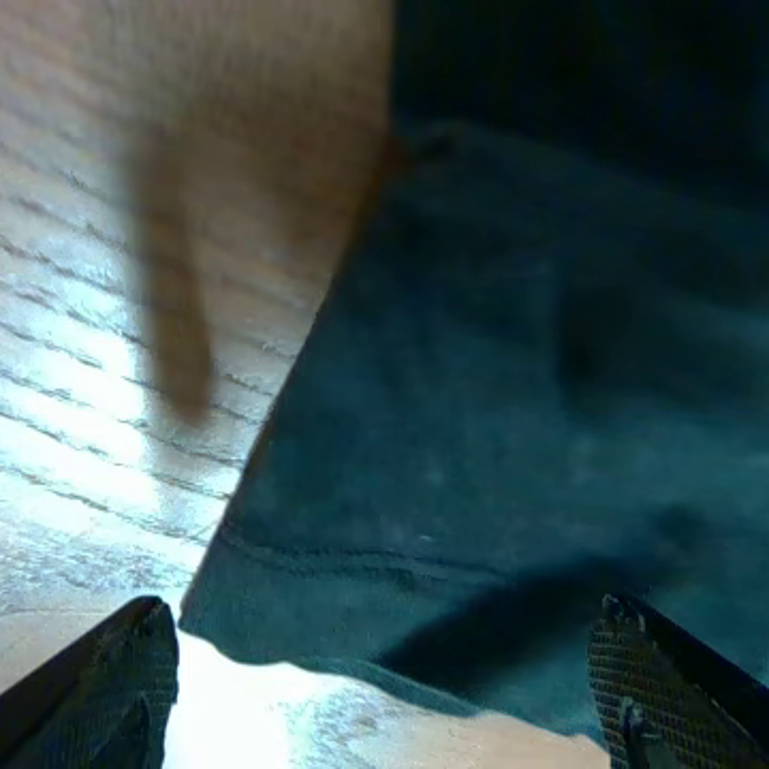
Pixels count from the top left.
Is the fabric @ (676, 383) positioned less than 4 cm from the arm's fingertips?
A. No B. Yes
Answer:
A. No
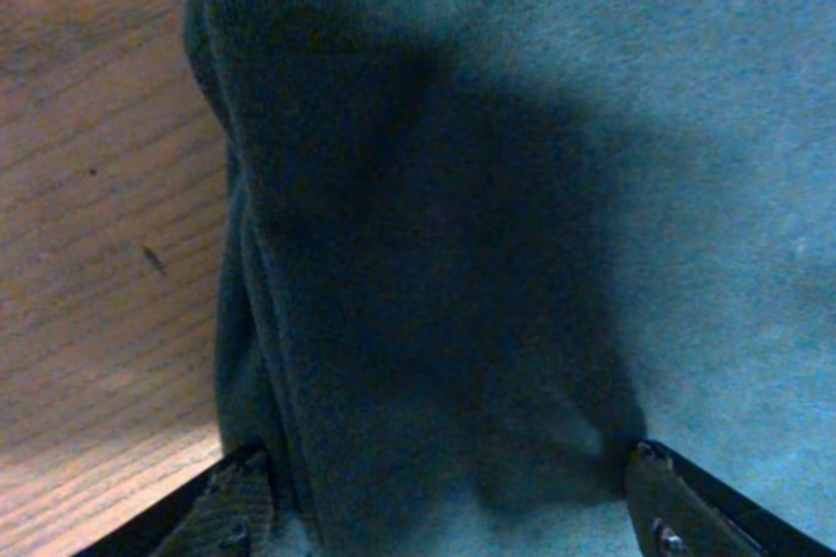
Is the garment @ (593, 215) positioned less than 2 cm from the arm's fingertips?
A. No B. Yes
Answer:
A. No
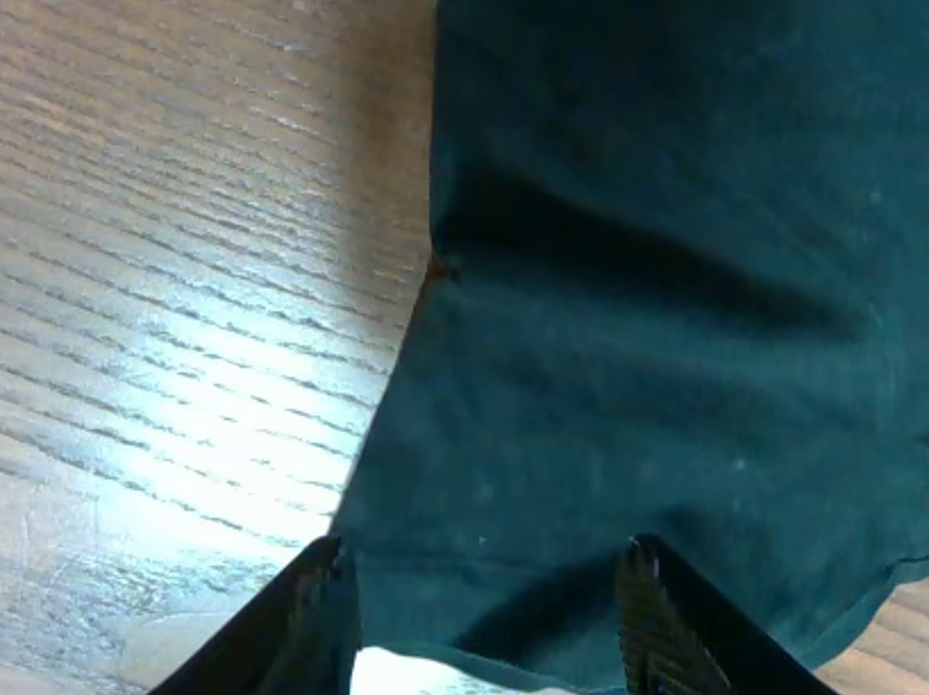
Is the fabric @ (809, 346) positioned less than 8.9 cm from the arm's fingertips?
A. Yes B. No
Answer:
B. No
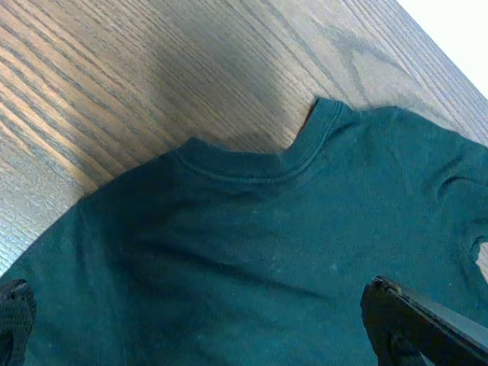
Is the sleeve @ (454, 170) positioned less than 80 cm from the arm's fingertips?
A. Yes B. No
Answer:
A. Yes
